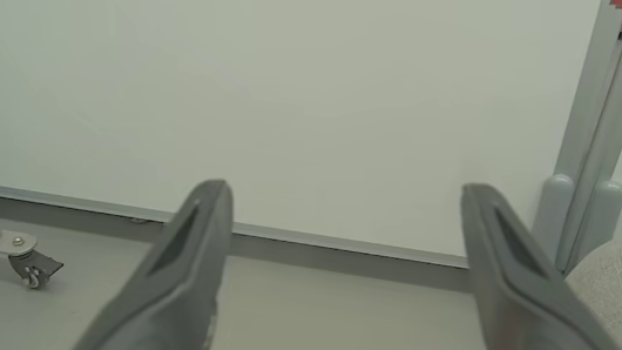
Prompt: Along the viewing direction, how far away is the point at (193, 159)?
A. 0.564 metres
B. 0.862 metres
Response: B.

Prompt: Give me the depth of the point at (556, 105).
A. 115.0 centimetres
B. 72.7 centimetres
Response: B.

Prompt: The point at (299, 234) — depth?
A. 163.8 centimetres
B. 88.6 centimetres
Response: B.

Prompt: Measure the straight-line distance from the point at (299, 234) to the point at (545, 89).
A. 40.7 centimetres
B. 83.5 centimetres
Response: A.

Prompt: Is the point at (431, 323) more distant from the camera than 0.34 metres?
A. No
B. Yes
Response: B.

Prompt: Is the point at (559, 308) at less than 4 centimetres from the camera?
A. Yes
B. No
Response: B.

